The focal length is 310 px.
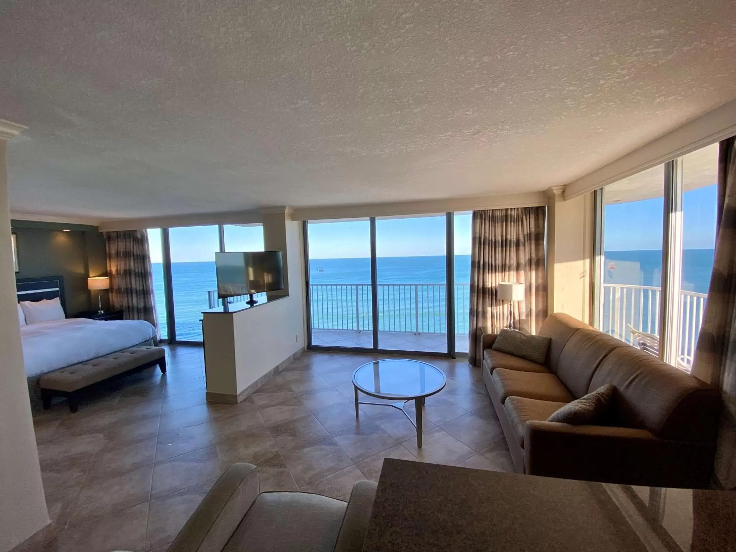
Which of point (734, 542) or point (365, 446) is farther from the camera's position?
point (365, 446)

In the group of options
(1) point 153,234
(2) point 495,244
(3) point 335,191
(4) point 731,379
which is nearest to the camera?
(4) point 731,379

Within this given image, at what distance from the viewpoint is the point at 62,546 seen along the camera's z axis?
1.70 metres

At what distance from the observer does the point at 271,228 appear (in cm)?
457

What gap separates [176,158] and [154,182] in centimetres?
90

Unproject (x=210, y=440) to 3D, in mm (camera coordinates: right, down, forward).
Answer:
(-1350, 1413, 2670)

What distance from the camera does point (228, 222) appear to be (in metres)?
5.03

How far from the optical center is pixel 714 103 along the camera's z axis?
5.14 ft

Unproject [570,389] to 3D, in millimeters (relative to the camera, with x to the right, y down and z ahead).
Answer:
(1689, 949, 2594)

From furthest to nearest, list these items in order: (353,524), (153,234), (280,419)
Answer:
(153,234), (280,419), (353,524)

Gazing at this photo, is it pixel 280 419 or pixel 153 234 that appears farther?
pixel 153 234

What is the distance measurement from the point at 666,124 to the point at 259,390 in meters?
4.18

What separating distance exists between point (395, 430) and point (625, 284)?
296cm

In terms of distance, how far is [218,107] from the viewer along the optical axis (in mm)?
1435

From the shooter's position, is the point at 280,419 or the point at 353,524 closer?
the point at 353,524

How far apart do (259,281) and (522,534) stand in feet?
12.2

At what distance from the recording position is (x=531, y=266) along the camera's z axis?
13.2ft

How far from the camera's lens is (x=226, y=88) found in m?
1.28

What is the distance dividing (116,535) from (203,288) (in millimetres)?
6021

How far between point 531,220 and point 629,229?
43.0 inches

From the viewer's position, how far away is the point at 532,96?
56.2 inches

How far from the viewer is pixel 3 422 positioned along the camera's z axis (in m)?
1.53

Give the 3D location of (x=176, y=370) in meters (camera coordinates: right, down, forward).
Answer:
(-2.72, 1.34, 4.41)
